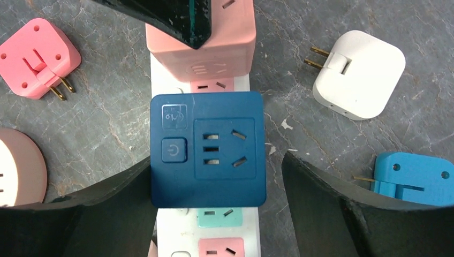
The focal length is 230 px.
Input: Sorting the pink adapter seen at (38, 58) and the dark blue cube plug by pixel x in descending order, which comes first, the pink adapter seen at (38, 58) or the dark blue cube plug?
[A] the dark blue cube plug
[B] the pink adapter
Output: [A] the dark blue cube plug
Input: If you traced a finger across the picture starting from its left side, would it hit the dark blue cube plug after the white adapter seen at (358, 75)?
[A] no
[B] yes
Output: [A] no
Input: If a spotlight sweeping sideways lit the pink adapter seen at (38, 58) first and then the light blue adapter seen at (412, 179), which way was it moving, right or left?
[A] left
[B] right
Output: [B] right
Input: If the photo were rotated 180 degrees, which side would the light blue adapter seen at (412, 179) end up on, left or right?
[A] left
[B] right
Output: [A] left
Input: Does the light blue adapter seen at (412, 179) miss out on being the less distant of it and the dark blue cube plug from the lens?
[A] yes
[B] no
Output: [A] yes
